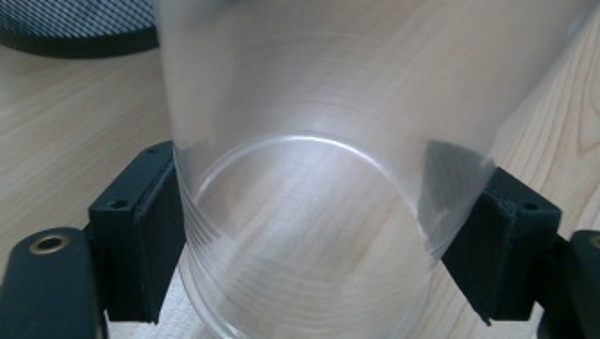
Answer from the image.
Along the viewing direction, how far away is the bin at pixel (45, 4)? (Unit: centimeters) Number only.
17.1
Is the spot at (0, 25) nearer than 8.1 cm to the camera or not? Write 1 for yes and 0 for no.
0
what depth is the spot at (70, 172) at
(Unit: centimeters) Number only.
16.2
need distance the bin at pixel (45, 4) to the spot at (88, 8)
(Unit: centimeters) Number only.
1.8
